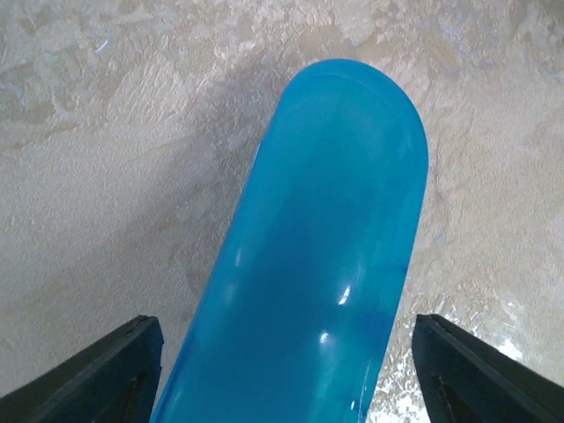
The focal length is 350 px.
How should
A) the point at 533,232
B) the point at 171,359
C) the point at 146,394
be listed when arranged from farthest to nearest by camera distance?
the point at 533,232
the point at 171,359
the point at 146,394

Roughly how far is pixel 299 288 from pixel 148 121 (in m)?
0.092

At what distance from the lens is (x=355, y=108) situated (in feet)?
0.341

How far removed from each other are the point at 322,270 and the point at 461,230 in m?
0.083

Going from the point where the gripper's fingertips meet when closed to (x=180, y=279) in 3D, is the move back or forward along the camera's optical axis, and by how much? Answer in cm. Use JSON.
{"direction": "forward", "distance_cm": 3.2}

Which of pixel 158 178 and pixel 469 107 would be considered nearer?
pixel 158 178

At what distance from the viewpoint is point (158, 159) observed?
0.134m

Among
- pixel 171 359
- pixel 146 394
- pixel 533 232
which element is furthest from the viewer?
pixel 533 232

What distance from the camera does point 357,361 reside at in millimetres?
93

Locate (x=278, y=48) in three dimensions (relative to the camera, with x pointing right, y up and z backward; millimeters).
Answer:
(-2, 71, -148)

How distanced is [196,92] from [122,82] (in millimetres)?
29

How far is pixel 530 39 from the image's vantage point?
0.167 metres

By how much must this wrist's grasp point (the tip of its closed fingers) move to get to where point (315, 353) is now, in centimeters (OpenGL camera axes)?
(0.7, -0.3, 0.5)

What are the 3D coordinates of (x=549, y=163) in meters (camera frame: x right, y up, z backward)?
(0.122, 0.023, -0.156)

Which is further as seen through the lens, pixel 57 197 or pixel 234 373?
pixel 57 197

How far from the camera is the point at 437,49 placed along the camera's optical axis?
0.159 meters

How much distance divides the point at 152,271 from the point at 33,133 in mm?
70

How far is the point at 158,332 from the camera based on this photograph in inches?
3.37

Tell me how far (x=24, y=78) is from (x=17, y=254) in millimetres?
68

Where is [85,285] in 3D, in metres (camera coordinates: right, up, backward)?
(-0.071, -0.026, -0.123)

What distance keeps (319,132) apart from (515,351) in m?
0.123

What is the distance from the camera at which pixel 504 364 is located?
0.211 ft

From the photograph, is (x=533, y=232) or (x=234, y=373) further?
(x=533, y=232)

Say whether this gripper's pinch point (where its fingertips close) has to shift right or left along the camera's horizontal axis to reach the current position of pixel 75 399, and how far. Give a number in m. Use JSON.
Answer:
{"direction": "left", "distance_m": 0.035}

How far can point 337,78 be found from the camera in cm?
10.6

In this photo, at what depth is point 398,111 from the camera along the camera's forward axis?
0.109 m

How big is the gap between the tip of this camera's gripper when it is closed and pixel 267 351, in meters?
0.009
